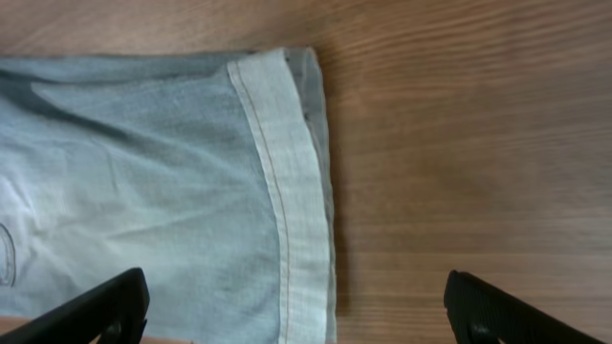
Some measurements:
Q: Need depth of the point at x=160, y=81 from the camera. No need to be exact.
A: About 20 cm.
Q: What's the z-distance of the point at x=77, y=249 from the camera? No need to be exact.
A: About 28 cm.
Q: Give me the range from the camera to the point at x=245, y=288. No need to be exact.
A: About 23 cm.
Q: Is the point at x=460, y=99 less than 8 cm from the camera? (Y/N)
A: N.
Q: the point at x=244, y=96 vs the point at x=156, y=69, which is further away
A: The point at x=156, y=69.
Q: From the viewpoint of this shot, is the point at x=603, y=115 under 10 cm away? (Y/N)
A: N.
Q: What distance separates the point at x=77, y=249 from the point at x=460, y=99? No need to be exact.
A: About 33 cm.
